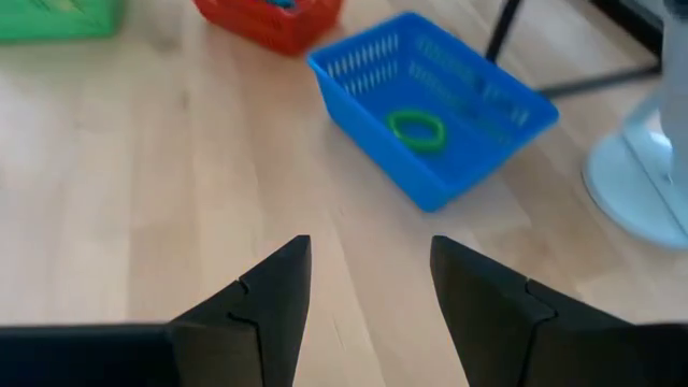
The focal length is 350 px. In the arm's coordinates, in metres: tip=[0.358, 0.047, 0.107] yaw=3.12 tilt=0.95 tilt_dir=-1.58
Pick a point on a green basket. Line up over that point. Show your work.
Green basket: at (34, 19)
Spot straight below the gripper: (361, 333)
Gap right in the picture ~ -0.314 m
Gap up in the picture ~ 0.280 m
Picture right, in the arm's axes = (cos(yaw), sin(yaw)) = (cos(3.12), sin(3.12)) = (-1.000, 0.022)
Picture up, in the arm's axes = (-sin(yaw), cos(yaw)) = (-0.022, -1.000)
Move = gap right * picture right + gap up * picture up = -0.314 * (-1.000, 0.022) + 0.280 * (-0.022, -1.000) = (0.308, -0.287) m
Goal = tip + move = (0.358, 0.047) + (0.308, -0.287) = (0.666, -0.240) m
Length of the move = sqrt(0.308**2 + (-0.287)**2) = 0.421 m
Lined up before the move (within 0.02 m)? 0.421 >= 0.02, so no
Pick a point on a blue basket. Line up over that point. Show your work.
Blue basket: at (402, 68)
Spot straight below the gripper: (361, 333)
Gap right in the picture ~ 0.043 m
Gap up in the picture ~ 0.232 m
Picture right, in the arm's axes = (cos(yaw), sin(yaw)) = (cos(3.12), sin(3.12)) = (-1.000, 0.022)
Picture up, in the arm's axes = (-sin(yaw), cos(yaw)) = (-0.022, -1.000)
Move = gap right * picture right + gap up * picture up = 0.043 * (-1.000, 0.022) + 0.232 * (-0.022, -1.000) = (-0.048, -0.231) m
Goal = tip + move = (0.358, 0.047) + (-0.048, -0.231) = (0.310, -0.184) m
Length of the move = sqrt((-0.048)**2 + (-0.231)**2) = 0.236 m
Lined up before the move (within 0.02 m)? 0.236 >= 0.02, so no
